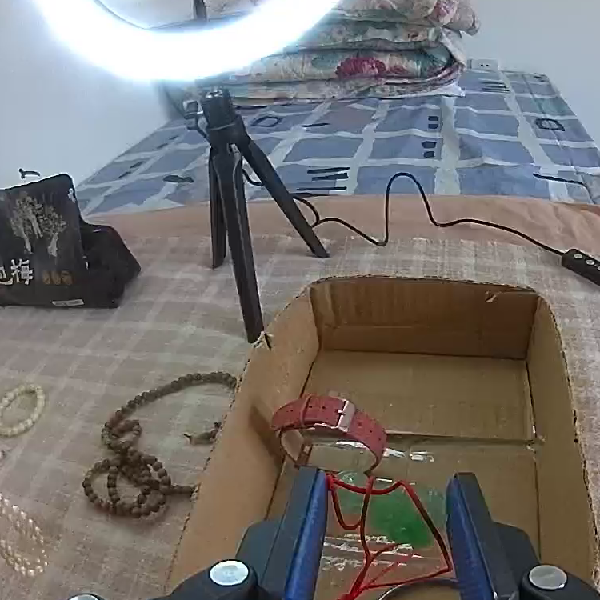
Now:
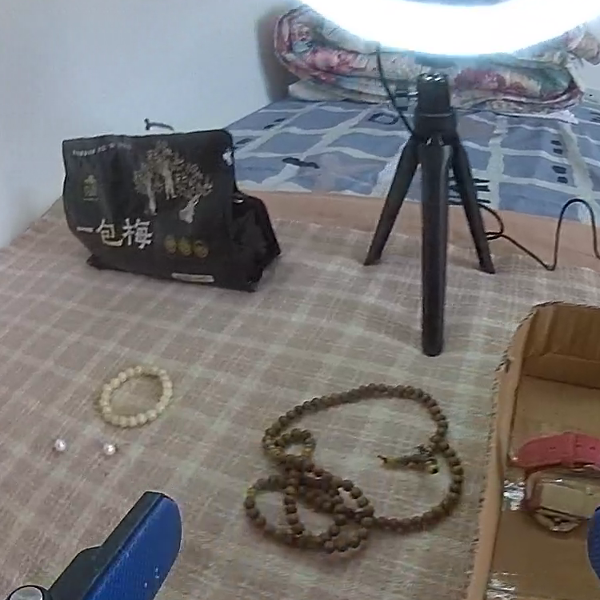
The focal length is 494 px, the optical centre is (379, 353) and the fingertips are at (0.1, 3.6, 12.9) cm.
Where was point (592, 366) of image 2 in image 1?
[386, 332]
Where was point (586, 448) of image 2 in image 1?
[317, 408]
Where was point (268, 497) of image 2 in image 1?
[99, 477]
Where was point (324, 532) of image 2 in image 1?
[134, 500]
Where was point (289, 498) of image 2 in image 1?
[111, 476]
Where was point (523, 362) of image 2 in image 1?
[319, 338]
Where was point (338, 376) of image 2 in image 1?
[167, 371]
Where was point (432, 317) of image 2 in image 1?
[247, 307]
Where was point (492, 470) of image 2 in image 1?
[229, 436]
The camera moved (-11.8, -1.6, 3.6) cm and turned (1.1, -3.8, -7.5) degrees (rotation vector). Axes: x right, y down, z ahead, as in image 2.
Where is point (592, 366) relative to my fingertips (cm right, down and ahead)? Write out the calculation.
Same point in image 1: (386, 332)
Lens distortion: too large to triangulate
Depth ≈ 31.7 cm
Right of the camera ≈ 14.6 cm
Down from the camera ≈ 0.9 cm
From the fingertips = (right, down, depth) − fingertips = (14.6, 0.9, 31.7) − (0.1, 3.6, 12.9) = (14.5, -2.7, 18.8) cm
Would closing now pinch that exact spot? no
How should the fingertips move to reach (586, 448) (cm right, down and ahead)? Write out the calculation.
Same point in image 1: (317, 408)
Lens distortion: too large to triangulate
Depth ≈ 21.8 cm
Right of the camera ≈ 9.9 cm
Down from the camera ≈ 4.5 cm
From the fingertips = (right, down, depth) − fingertips = (9.9, 4.5, 21.8) − (0.1, 3.6, 12.9) = (9.8, 0.9, 8.9) cm
Would closing now pinch that exact spot? no
